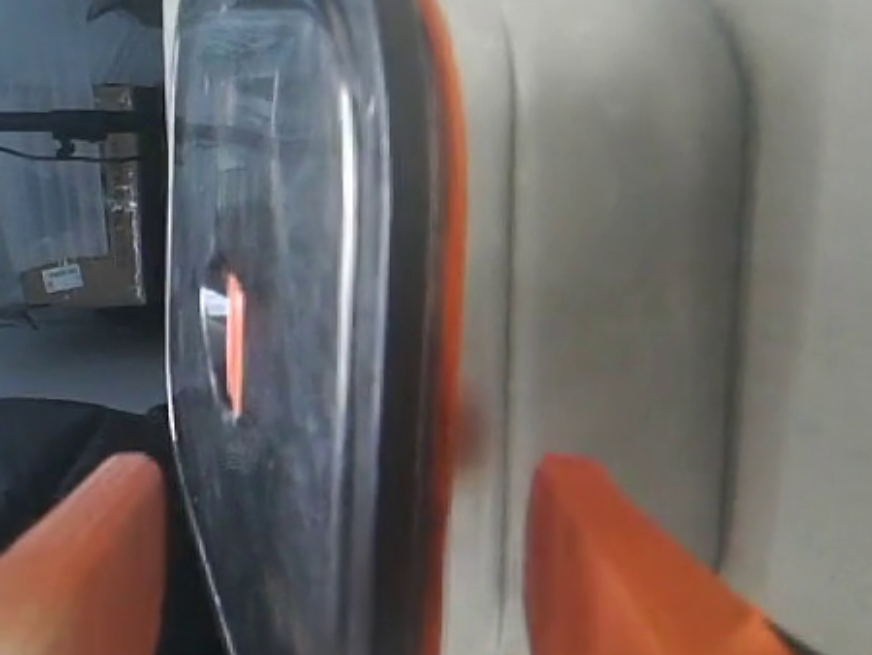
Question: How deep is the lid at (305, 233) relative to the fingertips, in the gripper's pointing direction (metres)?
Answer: Around 0.036 metres to go.

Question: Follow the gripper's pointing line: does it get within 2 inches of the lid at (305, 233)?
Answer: Yes.

